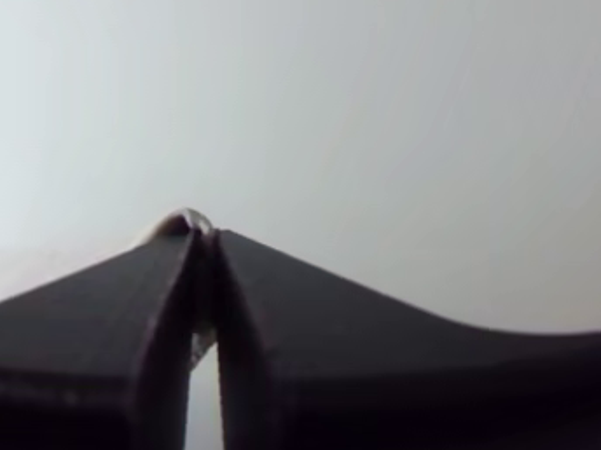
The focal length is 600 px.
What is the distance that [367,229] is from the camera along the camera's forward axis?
61.7 cm

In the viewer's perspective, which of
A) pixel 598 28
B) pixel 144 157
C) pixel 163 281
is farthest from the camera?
pixel 144 157

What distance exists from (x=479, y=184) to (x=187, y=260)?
1.784 feet

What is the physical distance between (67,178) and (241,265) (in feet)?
2.210

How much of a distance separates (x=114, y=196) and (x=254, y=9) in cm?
27.0

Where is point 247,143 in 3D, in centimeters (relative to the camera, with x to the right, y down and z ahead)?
(-5.7, -8.8, 64.2)

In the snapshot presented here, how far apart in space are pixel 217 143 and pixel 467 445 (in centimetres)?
62.1

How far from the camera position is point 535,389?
4.4 cm

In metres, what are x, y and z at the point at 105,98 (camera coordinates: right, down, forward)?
(-0.232, -0.148, 0.679)

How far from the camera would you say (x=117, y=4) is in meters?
0.672

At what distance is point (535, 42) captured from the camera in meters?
0.571

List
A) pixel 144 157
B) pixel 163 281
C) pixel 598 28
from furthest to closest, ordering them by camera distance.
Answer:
pixel 144 157, pixel 598 28, pixel 163 281

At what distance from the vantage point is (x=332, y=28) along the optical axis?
0.616 m

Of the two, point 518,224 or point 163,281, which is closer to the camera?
point 163,281

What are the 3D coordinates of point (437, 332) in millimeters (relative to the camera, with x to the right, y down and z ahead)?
(14, 11, 58)

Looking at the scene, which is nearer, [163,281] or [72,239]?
[163,281]

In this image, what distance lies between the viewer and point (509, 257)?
0.586 m

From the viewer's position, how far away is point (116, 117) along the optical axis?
676mm

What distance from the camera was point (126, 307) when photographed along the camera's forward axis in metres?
0.062

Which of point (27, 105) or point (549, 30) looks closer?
point (549, 30)

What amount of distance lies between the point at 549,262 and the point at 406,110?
218 millimetres

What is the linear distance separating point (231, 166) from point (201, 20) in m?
0.173

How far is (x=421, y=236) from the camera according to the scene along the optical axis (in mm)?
606
